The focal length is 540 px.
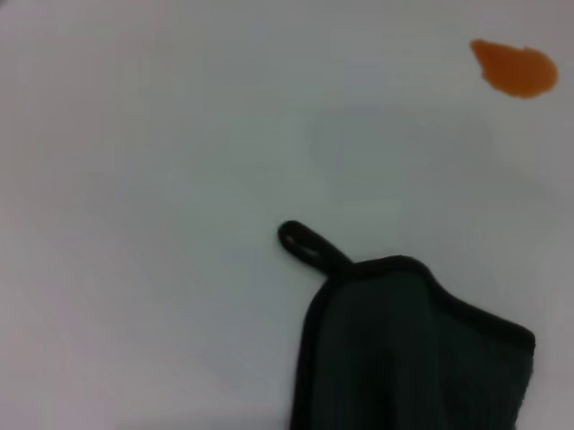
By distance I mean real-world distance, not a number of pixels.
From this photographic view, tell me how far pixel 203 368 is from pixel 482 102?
21.4cm

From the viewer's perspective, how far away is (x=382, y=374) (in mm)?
233

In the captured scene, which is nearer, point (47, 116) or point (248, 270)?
point (248, 270)

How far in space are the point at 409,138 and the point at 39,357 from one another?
21.8 cm

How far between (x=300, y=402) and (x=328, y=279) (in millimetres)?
58

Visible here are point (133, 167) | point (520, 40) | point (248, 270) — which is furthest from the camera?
point (520, 40)

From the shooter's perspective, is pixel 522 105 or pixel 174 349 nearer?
pixel 174 349

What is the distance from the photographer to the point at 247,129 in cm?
31.2

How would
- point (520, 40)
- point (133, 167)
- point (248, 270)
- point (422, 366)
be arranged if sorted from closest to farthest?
point (422, 366)
point (248, 270)
point (133, 167)
point (520, 40)

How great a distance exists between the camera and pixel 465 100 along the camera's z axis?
31.8 cm

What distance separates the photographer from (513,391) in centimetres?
23.2

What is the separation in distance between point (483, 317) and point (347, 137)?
12.1cm

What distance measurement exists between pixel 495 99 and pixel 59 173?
0.249m

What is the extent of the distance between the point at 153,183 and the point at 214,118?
5.4cm

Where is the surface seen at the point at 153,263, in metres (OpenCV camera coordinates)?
(-0.063, 0.023, 0.270)

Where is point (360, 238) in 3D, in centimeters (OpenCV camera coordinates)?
(4.0, 1.1, 27.5)

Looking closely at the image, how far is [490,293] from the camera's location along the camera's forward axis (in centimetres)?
25.8

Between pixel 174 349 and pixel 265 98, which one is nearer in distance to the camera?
pixel 174 349

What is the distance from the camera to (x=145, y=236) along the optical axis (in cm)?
27.8

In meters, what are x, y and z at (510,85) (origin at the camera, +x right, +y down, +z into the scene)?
(0.134, -0.077, 0.323)

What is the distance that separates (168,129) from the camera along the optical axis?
313mm

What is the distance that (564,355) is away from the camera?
9.55 inches

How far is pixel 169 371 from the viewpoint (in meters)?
0.243
